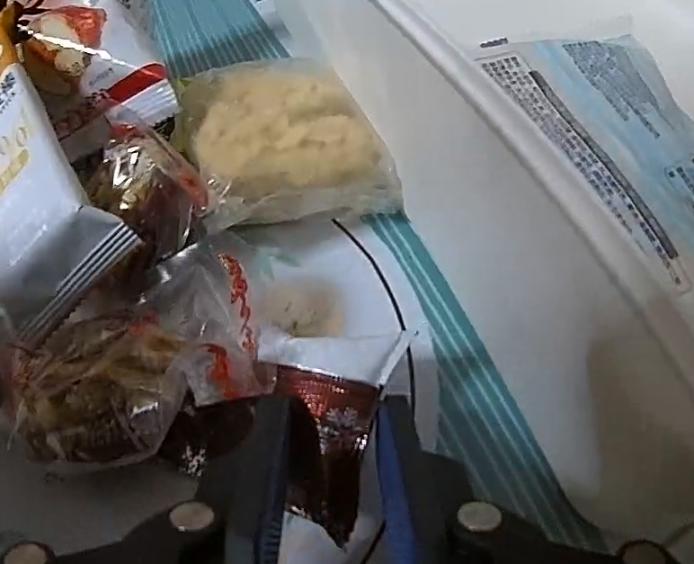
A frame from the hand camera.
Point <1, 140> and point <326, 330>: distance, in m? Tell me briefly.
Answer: Straight-line distance, point <1, 140> to point <326, 330>: 0.121 metres.
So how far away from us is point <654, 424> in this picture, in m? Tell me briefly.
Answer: Point <654, 424> appears at a camera distance of 0.073 metres.
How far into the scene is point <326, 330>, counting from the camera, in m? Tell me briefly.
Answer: Point <326, 330> has a depth from the camera of 0.165 metres.
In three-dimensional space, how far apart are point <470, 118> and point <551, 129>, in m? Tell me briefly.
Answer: The distance from point <470, 118> to point <551, 129> is 0.081 metres.
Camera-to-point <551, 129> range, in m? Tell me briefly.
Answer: The distance between the lens and point <551, 129> is 0.164 metres.
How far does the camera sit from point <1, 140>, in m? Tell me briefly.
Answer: Looking through the camera, point <1, 140> is about 0.146 metres away.
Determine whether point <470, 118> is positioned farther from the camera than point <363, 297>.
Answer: No
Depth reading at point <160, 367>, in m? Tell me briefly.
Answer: Relative to the camera, point <160, 367> sits at a depth of 0.137 metres.
